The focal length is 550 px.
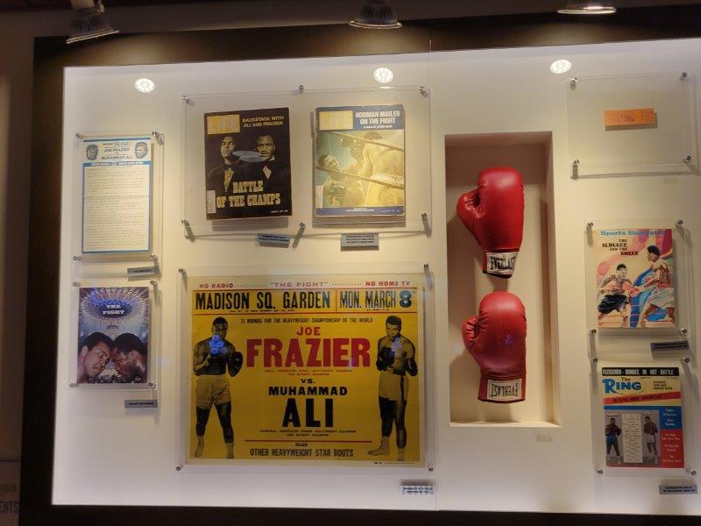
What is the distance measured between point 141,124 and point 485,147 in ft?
4.34

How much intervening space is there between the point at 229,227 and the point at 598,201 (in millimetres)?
1338

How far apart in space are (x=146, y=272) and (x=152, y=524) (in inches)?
34.9

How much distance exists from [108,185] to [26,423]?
90 centimetres

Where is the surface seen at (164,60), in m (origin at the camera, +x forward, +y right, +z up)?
(2.04, -0.69, 0.75)

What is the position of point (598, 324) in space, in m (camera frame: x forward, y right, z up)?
(1.93, 0.87, -0.22)

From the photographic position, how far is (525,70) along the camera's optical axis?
79.2 inches

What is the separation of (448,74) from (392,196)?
0.50 m

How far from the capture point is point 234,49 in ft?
6.56

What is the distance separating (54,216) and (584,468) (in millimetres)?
2086

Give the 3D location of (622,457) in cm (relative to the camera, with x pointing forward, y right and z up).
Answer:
(188, 93, -66)

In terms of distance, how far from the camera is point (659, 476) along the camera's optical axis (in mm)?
1876

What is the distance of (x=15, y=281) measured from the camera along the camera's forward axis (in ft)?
6.97

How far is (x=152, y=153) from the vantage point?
6.78 ft

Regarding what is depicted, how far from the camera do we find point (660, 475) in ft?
6.15

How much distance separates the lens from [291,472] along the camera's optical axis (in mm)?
1952

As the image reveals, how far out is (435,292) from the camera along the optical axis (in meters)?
1.95

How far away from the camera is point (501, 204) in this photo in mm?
1949
